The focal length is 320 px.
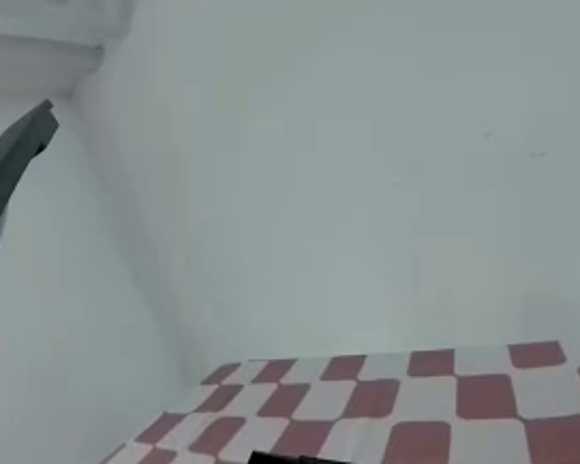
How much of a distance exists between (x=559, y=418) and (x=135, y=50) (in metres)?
1.686

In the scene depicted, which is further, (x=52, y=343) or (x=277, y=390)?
(x=52, y=343)

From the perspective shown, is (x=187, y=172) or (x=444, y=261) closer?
(x=444, y=261)

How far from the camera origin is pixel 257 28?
3.478 ft

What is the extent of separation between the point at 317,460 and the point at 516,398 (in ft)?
0.843

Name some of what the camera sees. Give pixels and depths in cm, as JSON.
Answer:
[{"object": "wall", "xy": [414, 99], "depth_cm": 91.2}]

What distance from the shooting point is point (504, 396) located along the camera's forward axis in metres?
0.287

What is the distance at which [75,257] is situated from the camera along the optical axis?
4.302 ft

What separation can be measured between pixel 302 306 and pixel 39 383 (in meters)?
1.102

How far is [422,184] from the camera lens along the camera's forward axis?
941mm

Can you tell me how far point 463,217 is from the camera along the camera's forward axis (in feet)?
2.961

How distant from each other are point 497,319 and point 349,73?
0.875m

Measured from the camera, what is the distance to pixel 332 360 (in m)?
0.516

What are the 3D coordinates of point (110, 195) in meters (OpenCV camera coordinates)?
(-0.872, -0.210, 1.507)

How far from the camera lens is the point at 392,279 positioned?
1.024 m

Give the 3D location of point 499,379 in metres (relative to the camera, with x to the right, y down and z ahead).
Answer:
(0.255, 0.163, 0.319)

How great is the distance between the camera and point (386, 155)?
972 millimetres
